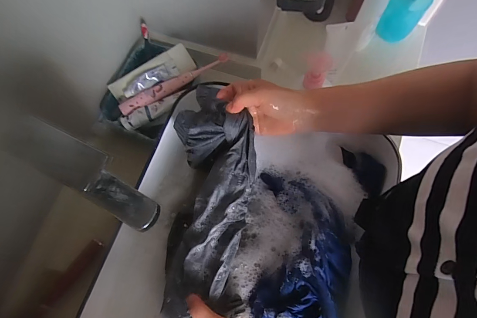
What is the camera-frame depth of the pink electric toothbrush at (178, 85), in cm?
58.1
